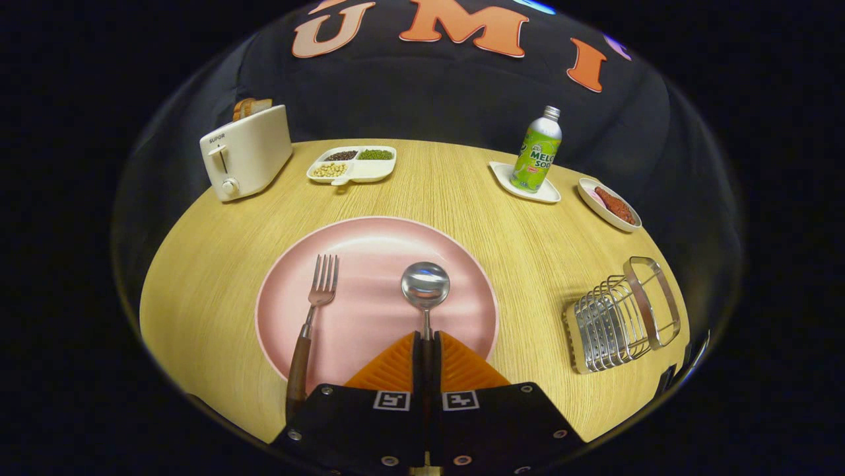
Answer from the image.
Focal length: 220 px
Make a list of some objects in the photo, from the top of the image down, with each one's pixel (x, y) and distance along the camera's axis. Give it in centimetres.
green soda bottle: [541, 142], 26.9 cm
white divided tray: [358, 170], 32.9 cm
white oval dish: [586, 186], 40.6 cm
white oval dish: [546, 193], 36.3 cm
fork with wooden handle: [322, 291], 17.3 cm
pink plate: [369, 311], 17.1 cm

